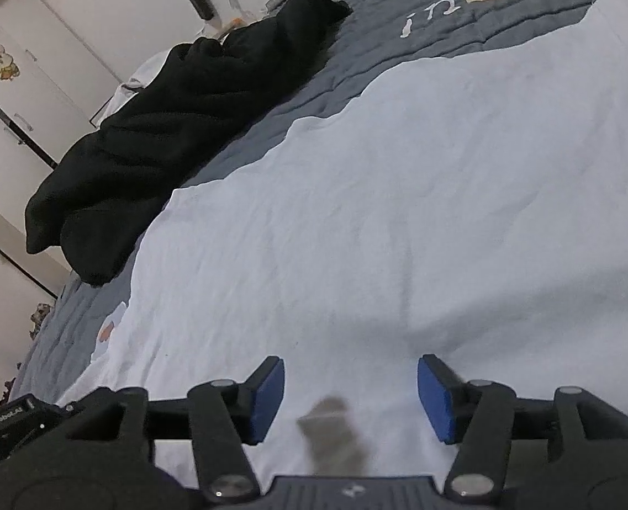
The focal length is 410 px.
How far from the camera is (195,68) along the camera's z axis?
0.43m

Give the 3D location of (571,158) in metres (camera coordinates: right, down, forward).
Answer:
(0.117, -0.046, 0.158)

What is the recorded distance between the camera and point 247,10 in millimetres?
1754

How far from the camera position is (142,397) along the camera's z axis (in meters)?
0.09

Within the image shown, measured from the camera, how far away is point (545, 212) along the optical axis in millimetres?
152

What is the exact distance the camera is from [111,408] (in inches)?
3.22

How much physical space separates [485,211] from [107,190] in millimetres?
480

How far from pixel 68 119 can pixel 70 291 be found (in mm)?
1795

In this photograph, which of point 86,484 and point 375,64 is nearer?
point 86,484

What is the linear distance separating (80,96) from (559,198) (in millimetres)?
2510

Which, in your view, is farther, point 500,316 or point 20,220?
point 20,220

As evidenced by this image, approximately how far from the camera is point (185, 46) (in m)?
0.47

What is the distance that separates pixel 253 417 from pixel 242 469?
0.118ft

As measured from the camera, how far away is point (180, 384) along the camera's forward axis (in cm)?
24.3

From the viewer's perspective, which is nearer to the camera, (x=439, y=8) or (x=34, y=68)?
(x=439, y=8)

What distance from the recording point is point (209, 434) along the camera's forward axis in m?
0.07

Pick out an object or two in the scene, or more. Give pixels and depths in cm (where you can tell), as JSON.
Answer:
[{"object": "white garment", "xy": [467, 173]}, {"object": "black garment", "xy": [163, 134], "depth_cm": 46.7}]

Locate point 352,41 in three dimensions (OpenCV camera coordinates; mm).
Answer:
(46, -287, 497)
